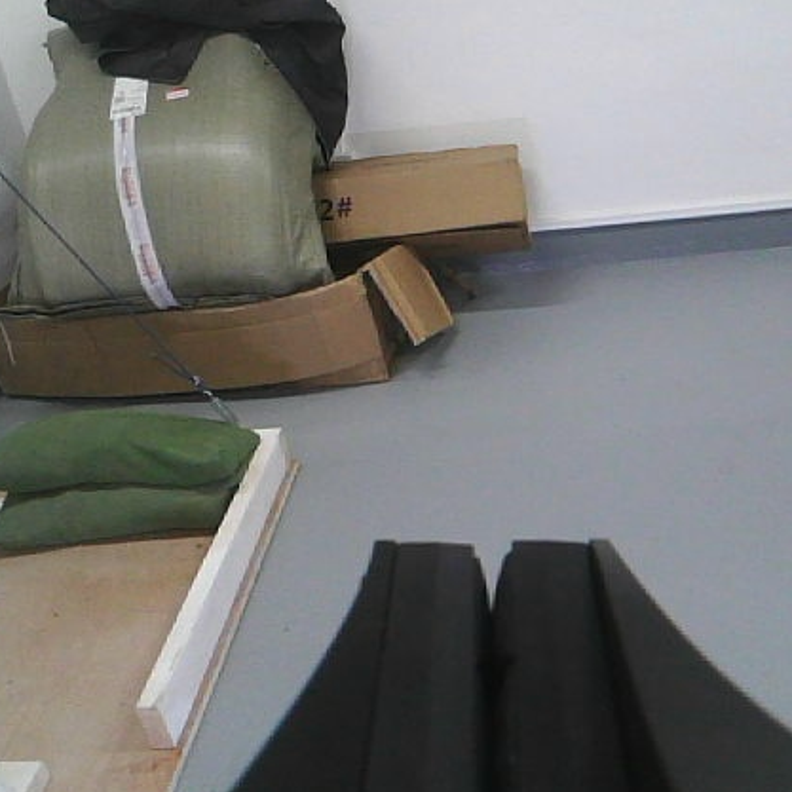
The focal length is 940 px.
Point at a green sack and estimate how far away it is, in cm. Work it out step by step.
Location: (84, 447)
Opposite edges: (108, 409), (110, 483)
Size in the image = sqrt((110 - 108)**2 + (483 - 409)**2) = 74 px
Real size ~ 13.4 cm
Depth = focal length * real size / size in the image = 940 * 13.4 / 74 = 170.2 cm
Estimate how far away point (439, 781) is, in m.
0.088
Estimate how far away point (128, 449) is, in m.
1.573
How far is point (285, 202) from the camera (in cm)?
192.3
